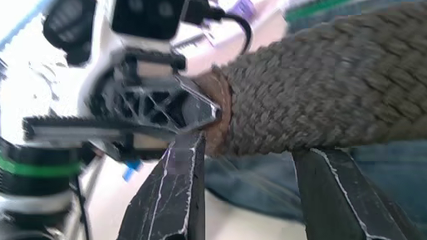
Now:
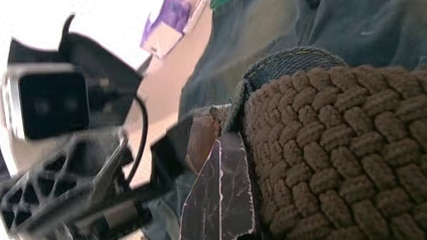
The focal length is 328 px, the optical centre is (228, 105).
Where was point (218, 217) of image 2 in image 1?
on the gripper
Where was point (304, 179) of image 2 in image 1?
on the gripper
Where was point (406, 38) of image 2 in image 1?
out of view
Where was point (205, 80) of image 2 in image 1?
hidden
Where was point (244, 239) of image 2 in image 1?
on the gripper
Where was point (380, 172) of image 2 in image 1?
on the gripper
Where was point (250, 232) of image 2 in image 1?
on the gripper
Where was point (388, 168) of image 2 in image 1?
on the gripper
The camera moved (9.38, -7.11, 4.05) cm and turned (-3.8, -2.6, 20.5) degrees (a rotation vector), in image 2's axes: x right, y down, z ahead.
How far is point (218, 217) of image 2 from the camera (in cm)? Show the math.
Same point in image 1: it moves with the camera, so can't triangulate
Estimated depth: about 6.2 cm
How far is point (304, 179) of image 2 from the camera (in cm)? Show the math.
Same point in image 1: it moves with the camera, so can't triangulate
Estimated depth: about 6.4 cm
